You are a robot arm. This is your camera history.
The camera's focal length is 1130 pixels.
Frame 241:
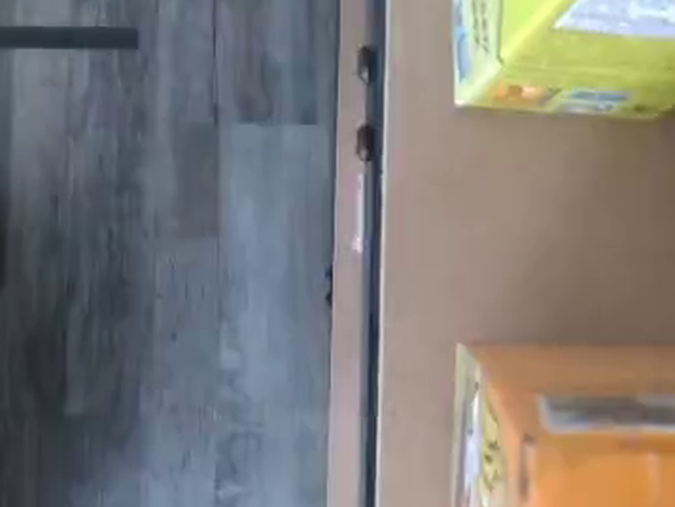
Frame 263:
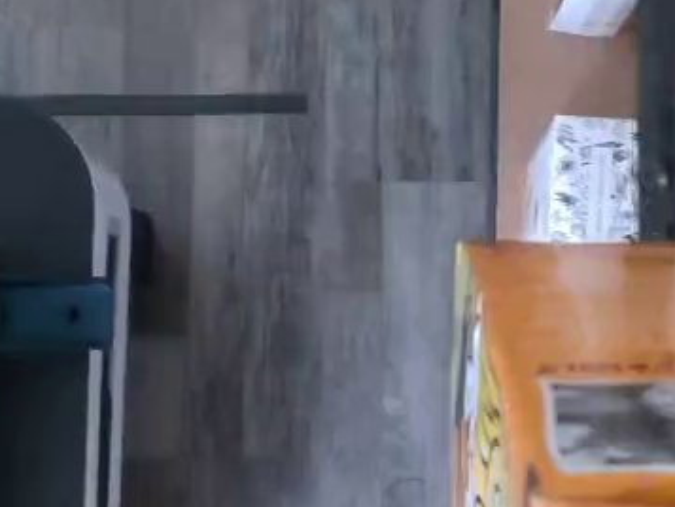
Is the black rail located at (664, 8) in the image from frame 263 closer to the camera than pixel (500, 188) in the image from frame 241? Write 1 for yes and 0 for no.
0
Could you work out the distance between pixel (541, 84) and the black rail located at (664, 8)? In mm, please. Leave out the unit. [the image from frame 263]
613
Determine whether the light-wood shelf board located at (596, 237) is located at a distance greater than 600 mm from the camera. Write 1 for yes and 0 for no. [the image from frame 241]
0
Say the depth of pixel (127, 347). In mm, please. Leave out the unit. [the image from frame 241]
970
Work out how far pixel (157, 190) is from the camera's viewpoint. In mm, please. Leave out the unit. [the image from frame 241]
981
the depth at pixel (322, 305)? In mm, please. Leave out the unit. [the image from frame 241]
973
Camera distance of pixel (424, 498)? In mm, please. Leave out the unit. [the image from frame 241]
259
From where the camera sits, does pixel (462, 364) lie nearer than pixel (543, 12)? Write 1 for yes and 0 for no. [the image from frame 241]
0
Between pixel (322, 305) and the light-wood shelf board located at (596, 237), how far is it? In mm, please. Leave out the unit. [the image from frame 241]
713
